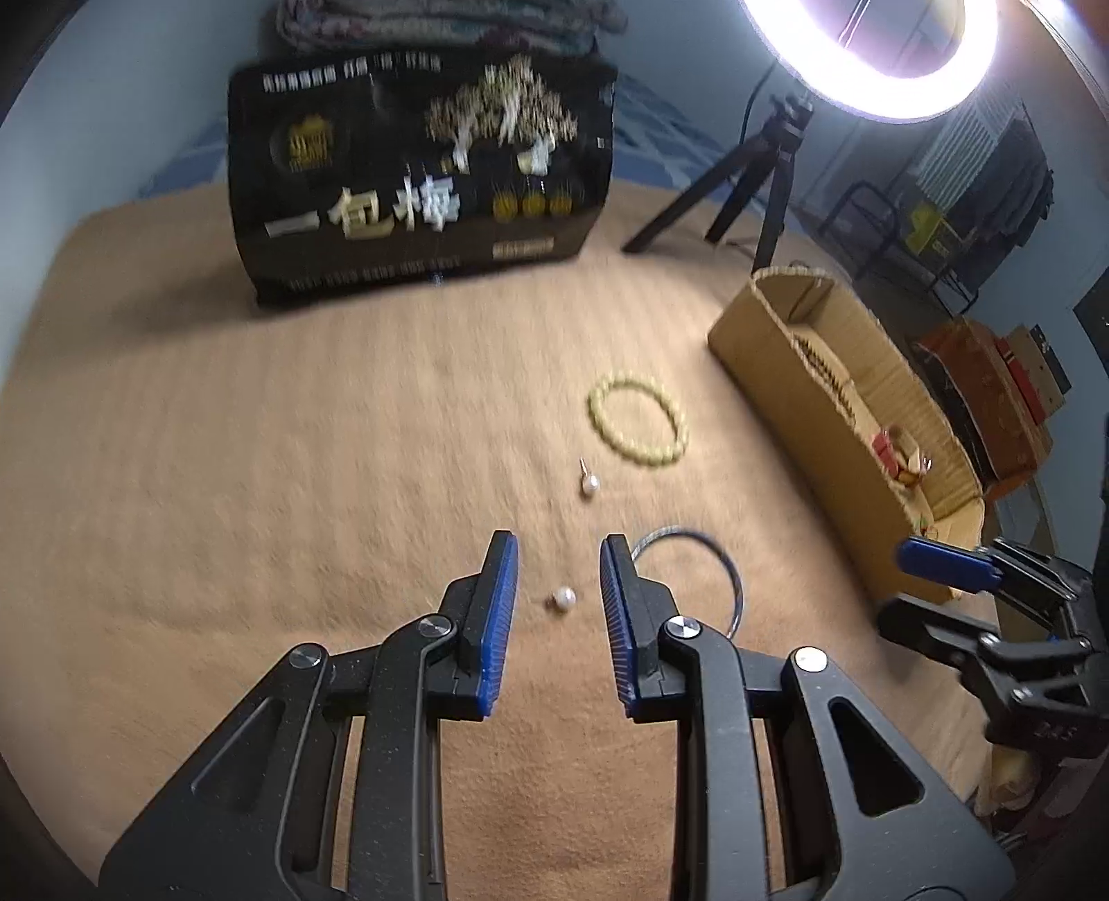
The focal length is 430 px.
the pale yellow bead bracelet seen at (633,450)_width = 2.5 in.
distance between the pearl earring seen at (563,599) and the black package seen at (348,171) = 9.5 in.
